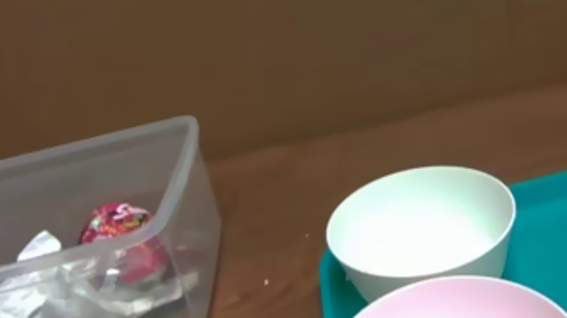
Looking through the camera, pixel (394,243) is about 15.0 in away.
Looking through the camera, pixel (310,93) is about 24.1 in away.
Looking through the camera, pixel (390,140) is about 22.3 in away.
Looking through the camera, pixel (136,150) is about 19.1 in away.
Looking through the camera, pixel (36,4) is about 23.5 in away.
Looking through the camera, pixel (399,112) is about 24.2 in away.
